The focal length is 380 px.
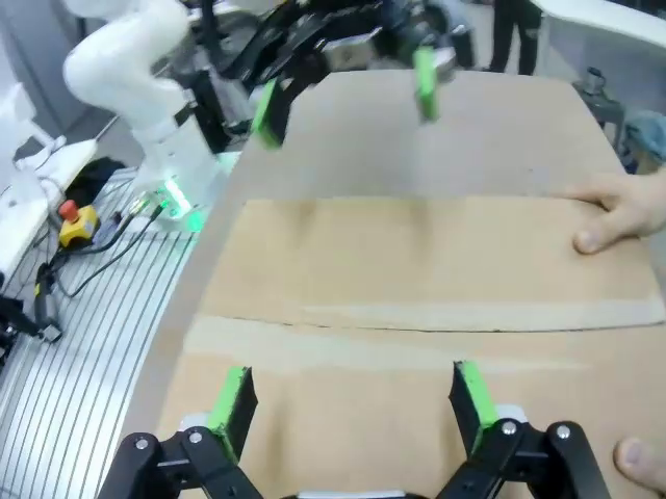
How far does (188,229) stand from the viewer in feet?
2.181

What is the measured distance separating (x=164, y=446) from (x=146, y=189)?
0.654 m

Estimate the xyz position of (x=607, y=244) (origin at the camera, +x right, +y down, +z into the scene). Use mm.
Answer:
(211, -10, 236)

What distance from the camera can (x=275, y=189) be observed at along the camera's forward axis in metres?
0.494

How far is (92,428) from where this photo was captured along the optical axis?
444mm

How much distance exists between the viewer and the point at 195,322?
25.2cm

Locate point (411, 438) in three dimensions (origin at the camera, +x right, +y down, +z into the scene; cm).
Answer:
(4.3, 9.9, 18.7)

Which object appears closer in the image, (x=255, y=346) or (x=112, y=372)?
(x=255, y=346)

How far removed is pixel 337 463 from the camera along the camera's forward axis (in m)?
0.184

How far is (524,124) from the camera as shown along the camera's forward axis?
51.6 centimetres

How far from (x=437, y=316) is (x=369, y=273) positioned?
0.186 feet

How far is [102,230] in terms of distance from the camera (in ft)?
2.278

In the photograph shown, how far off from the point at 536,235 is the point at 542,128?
354 millimetres

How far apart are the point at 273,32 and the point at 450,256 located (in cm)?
20.9

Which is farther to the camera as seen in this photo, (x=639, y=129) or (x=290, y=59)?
(x=639, y=129)

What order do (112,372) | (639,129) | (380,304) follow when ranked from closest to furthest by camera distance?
(380,304) < (112,372) < (639,129)

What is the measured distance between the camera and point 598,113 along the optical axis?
137.8 centimetres

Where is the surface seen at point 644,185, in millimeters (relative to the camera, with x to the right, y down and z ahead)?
(254, -59, 228)

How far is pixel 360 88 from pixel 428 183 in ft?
0.980

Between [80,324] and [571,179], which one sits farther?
[80,324]

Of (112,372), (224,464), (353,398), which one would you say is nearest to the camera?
(224,464)

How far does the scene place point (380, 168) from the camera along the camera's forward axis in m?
0.487

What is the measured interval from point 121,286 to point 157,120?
0.995ft
